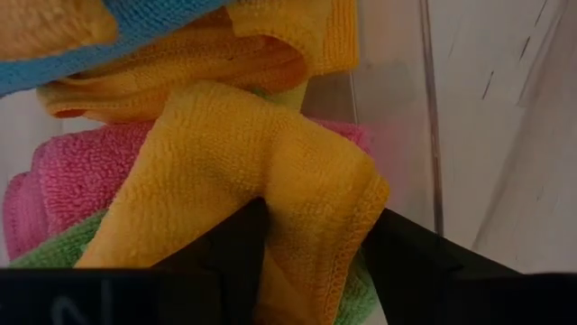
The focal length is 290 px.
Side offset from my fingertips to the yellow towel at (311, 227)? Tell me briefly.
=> Should be 0.4cm to the left.
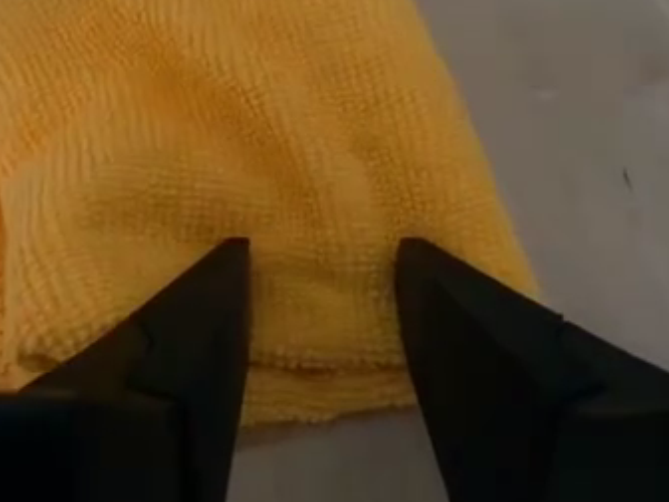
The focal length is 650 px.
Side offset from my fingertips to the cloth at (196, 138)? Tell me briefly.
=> Should be 2.5cm to the left.
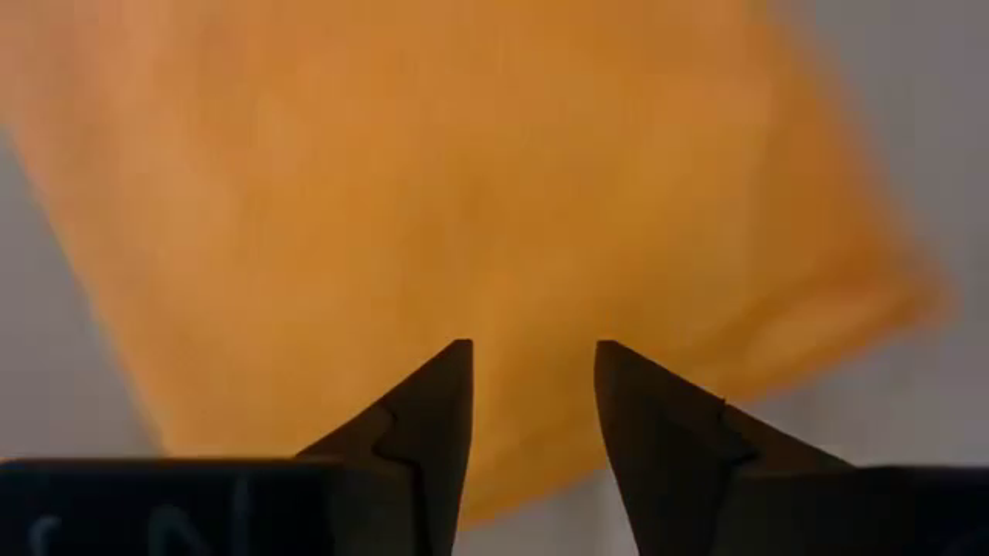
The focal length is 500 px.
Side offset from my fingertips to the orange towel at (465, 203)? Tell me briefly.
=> Should be 1.9cm to the left.
